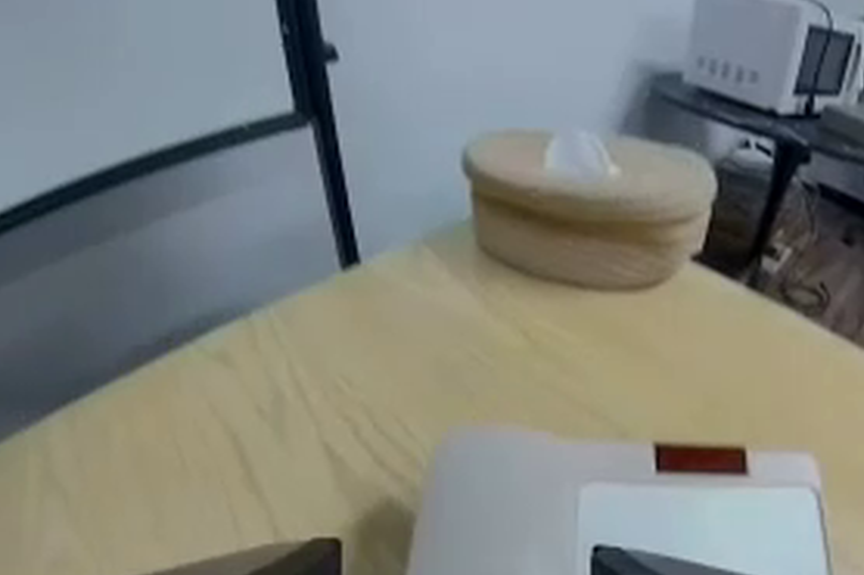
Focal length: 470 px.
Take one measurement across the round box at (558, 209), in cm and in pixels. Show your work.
True size: about 18.6 cm
Edge pixels: (470, 202), (705, 221)
Size in the image = sqrt((705 - 470)^2 + (221 - 202)^2) = 236 px
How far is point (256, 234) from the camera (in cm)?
78.5
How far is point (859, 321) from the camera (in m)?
1.600
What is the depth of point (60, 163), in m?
0.334
